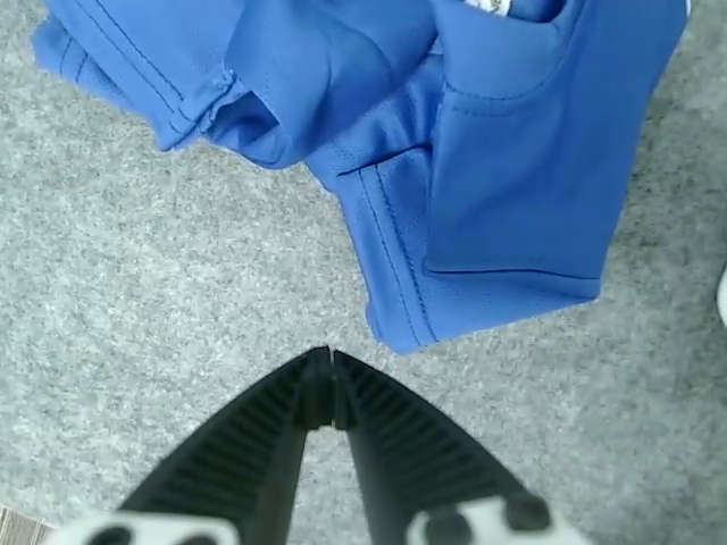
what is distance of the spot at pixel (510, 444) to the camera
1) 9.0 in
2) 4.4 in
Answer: 1) 9.0 in
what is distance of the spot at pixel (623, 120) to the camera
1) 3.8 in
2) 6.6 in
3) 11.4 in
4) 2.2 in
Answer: 2) 6.6 in
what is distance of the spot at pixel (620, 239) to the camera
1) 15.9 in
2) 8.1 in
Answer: 2) 8.1 in
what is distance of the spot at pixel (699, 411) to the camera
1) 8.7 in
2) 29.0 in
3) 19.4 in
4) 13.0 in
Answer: 1) 8.7 in
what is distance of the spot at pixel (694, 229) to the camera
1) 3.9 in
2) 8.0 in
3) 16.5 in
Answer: 2) 8.0 in
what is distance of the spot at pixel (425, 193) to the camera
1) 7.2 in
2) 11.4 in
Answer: 1) 7.2 in
